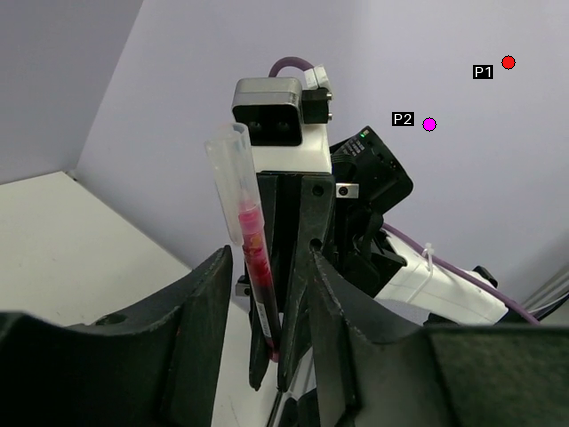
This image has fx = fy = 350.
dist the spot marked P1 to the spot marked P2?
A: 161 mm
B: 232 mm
A
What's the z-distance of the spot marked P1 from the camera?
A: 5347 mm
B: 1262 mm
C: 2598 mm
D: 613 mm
D
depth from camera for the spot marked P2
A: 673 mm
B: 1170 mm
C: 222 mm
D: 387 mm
A
